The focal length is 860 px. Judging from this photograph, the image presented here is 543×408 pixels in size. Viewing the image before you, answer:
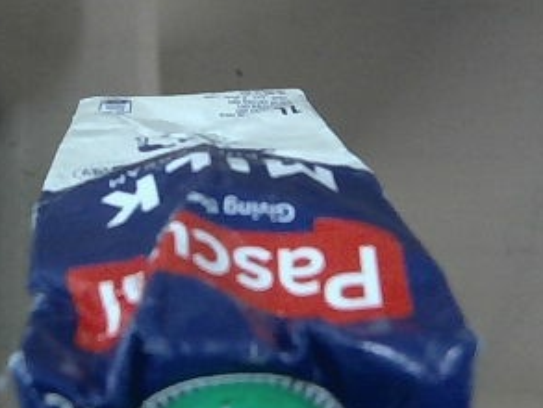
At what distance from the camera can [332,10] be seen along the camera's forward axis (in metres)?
0.34

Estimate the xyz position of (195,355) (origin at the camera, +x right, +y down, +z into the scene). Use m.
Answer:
(-0.010, 0.020, 0.115)

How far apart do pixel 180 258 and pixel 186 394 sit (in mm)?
24

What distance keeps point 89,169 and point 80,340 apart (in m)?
0.07

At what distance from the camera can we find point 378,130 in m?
0.35

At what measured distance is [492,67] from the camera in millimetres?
350

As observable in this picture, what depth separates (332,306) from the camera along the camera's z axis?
127mm

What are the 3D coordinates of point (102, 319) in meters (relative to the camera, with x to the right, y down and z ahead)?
(-0.024, 0.017, 0.124)

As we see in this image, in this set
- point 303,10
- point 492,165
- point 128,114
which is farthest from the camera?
point 492,165

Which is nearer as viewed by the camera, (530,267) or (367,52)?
(367,52)

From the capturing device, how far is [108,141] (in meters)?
0.21

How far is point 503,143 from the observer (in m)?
0.36

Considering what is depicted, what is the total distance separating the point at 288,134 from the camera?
0.710 ft

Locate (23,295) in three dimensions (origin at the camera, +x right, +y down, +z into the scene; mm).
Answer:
(-103, 38, 352)

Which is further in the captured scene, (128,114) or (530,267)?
(530,267)

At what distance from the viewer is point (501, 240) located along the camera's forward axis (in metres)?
0.37

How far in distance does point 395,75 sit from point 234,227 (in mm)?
219

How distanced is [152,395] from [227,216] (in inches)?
1.49

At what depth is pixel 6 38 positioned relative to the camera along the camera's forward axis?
1.056ft

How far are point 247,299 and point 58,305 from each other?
1.13 inches

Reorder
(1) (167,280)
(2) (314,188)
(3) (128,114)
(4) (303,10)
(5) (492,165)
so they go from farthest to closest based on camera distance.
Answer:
1. (5) (492,165)
2. (4) (303,10)
3. (3) (128,114)
4. (2) (314,188)
5. (1) (167,280)

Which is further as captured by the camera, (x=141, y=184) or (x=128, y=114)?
(x=128, y=114)

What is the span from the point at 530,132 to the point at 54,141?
191 mm
